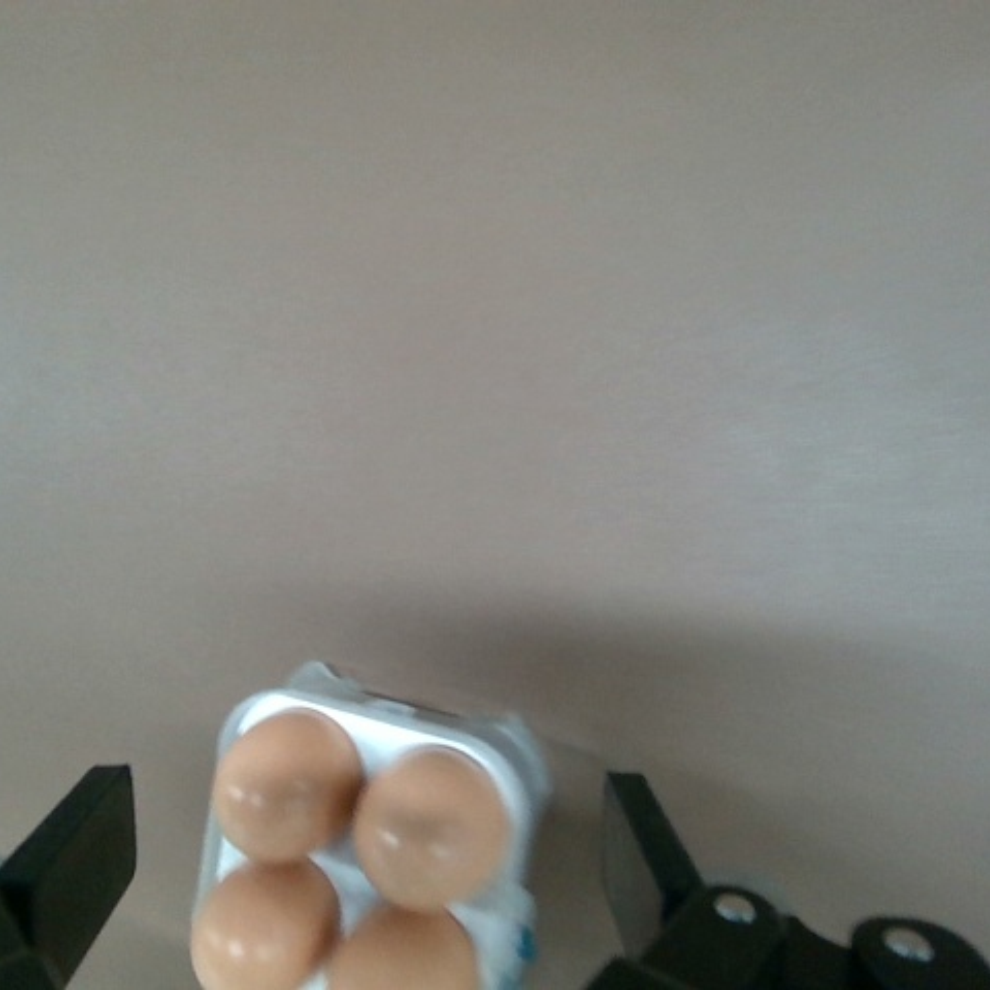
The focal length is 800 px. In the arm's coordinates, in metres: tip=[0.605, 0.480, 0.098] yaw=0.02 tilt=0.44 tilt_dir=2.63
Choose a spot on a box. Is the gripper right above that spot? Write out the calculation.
Box: at (366, 836)
Going straight down, the gripper lands at: (466, 735)
Offset right in the image ≈ -0.016 m
Offset up in the image ≈ -0.021 m
Image right, in the arm's axes = (cos(yaw), sin(yaw)) = (cos(0.02), sin(0.02)) = (1.000, 0.020)
Image up, in the arm's axes = (-sin(yaw), cos(yaw)) = (-0.020, 1.000)
Move = offset right × image right + offset up × image up = -0.016 × (1.000, 0.020) + (-0.021) × (-0.020, 1.000) = (-0.016, -0.021) m
Target = tip + move = (0.605, 0.480) + (-0.016, -0.021) = (0.589, 0.459) m
Length of the move = √((-0.016)² + (-0.021)²) = 0.026 m
Lined up (within 0.02 m)? 0.026 ≥ 0.02, so no
